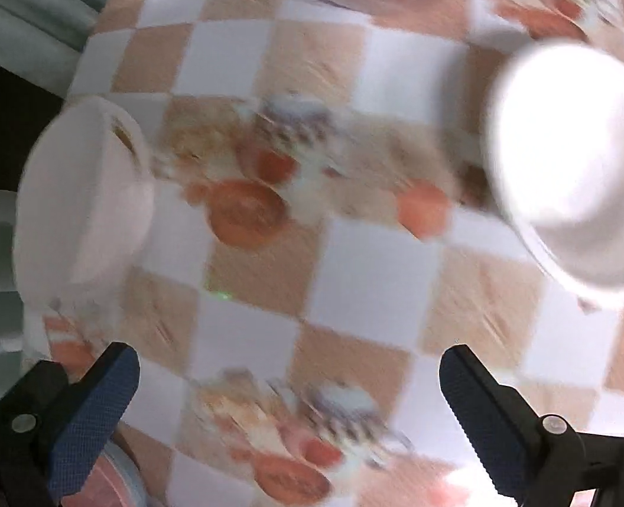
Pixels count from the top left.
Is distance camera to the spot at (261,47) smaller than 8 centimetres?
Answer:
no
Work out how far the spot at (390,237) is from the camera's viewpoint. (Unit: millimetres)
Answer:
about 192 millimetres
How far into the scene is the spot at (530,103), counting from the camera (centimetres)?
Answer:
about 14.2 centimetres
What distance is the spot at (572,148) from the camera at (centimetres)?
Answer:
about 16.3 centimetres
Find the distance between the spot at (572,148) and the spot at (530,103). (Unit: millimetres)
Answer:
about 51 millimetres
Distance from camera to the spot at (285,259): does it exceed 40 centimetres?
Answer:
no
